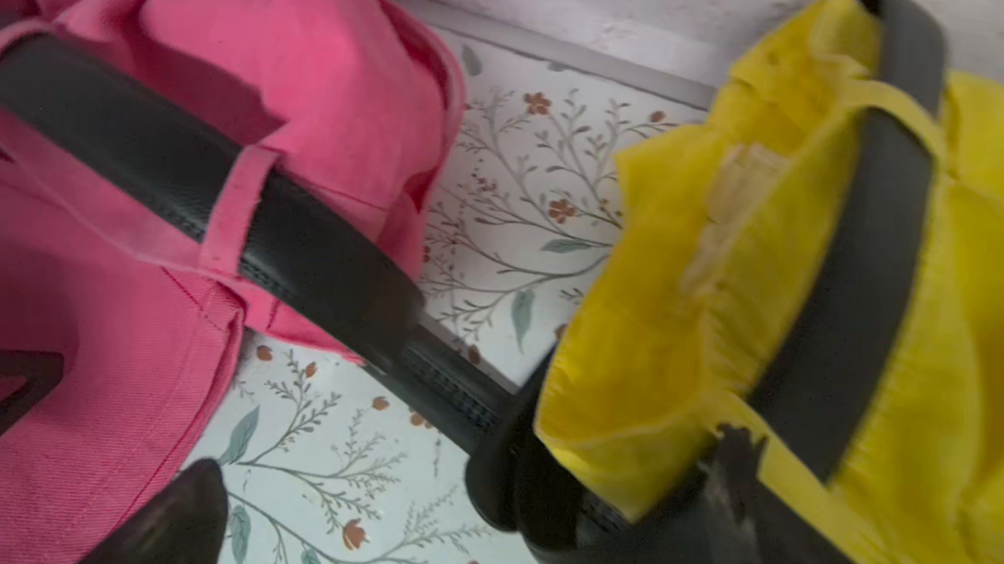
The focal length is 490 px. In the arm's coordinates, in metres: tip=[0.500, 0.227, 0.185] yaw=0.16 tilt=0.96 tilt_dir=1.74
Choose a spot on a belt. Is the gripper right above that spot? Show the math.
Belt: pixel (304, 240)
Spot straight below the gripper: (476, 495)
Offset right in the image ≈ -0.059 m
Offset up in the image ≈ 0.072 m
Image right, in the arm's axes = (cos(yaw), sin(yaw)) = (cos(0.16), sin(0.16)) = (0.987, 0.159)
Image up, in the arm's axes = (-sin(yaw), cos(yaw)) = (-0.159, 0.987)
Move = offset right × image right + offset up × image up = -0.059 × (0.987, 0.159) + 0.072 × (-0.159, 0.987) = (-0.070, 0.062) m
Goal = tip + move = (0.500, 0.227) + (-0.070, 0.062) = (0.430, 0.289) m
Distance to move = √((-0.070)² + 0.062²) = 0.094 m
Lined up (within 0.02 m)? 0.094 ≥ 0.02, so no
